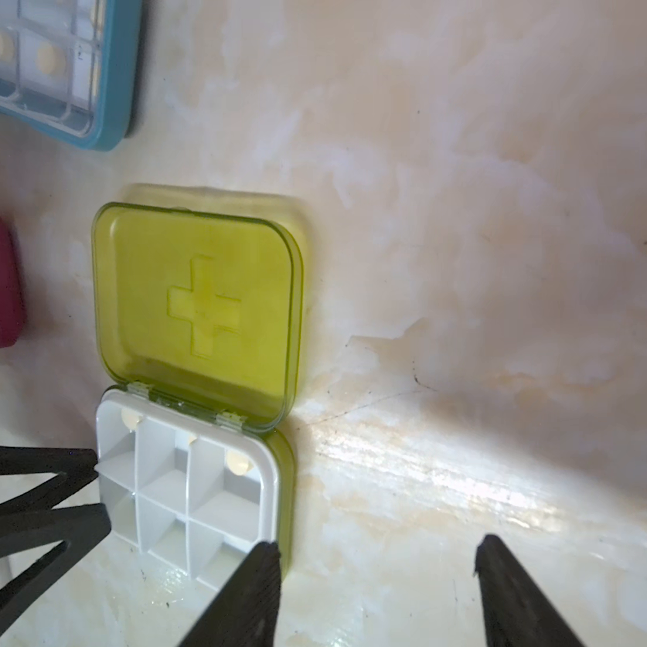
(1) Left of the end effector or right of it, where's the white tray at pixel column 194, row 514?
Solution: left
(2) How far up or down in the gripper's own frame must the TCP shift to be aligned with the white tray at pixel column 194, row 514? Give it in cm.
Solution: down: 3.9
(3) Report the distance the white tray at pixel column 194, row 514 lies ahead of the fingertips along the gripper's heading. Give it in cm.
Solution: 4.9
